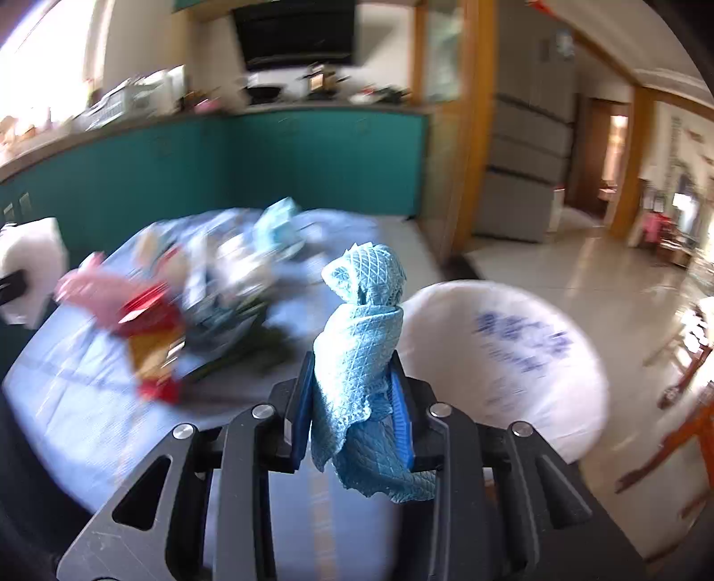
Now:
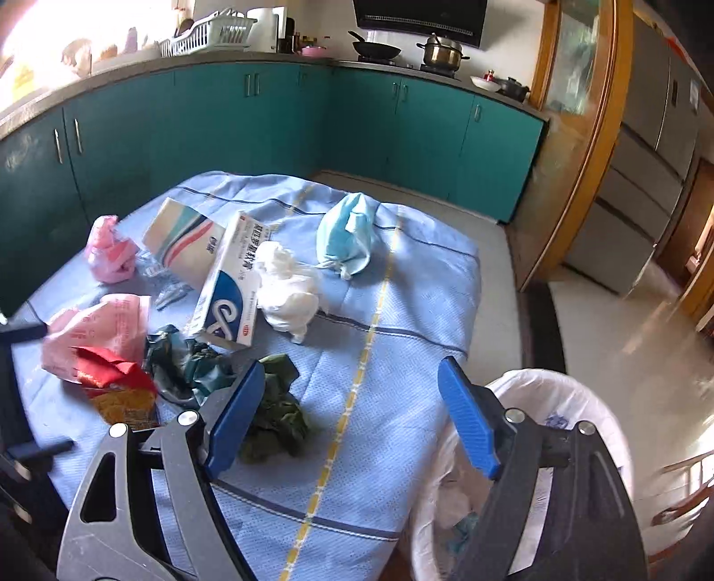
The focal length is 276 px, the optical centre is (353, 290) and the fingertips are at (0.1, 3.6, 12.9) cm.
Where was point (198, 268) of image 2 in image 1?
[181, 272]
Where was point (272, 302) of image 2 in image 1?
[244, 273]
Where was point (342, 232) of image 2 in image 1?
[274, 231]
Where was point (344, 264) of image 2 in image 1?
[282, 252]
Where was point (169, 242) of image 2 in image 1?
[152, 260]
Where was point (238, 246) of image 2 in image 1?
[210, 249]
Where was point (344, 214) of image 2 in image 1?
[273, 218]
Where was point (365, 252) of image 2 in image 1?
[296, 240]
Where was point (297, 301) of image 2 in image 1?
[260, 269]
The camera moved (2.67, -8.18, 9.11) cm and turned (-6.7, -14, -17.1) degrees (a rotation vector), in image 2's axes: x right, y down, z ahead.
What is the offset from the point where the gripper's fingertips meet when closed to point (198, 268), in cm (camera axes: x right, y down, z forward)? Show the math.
Same point in image 1: (181, 272)
Lens distortion: too large to triangulate
Estimated depth ≈ 21.8 cm
Right of the camera ≈ -13.9 cm
Down from the camera ≈ -1.9 cm
From the fingertips = (right, down, depth) − fingertips = (-13.9, -1.9, 21.8) − (0.1, 3.6, 12.9) = (-14.0, -5.5, 8.9) cm
Between the fingers? no
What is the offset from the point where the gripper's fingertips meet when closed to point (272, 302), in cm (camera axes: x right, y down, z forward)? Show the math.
Same point in image 1: (244, 273)
Lens distortion: small
With the camera's turn undone = (244, 273) rotated by (6.7, 14, 17.1) degrees = (328, 222)
Disparity in y = 222 − 302 = -80 px
Pixels from centre = 222 − 290 = -68 px
Depth = (focal length × move down − pixels from centre × move ahead) ÷ disparity = (276 × (-8.18) − (-68) × 9.11) ÷ (-80) = (-2257.68 − (-619.48)) ÷ (-80) = -1638.2 ÷ (-80) = 20.5 cm
Right of the camera ≈ -6.2 cm
Down from the camera ≈ 1.0 cm
From the fingertips = (right, down, depth) − fingertips = (-6.2, 1.0, 20.5) − (0.1, 3.6, 12.9) = (-6.3, -2.6, 7.6) cm
Between the fingers? no
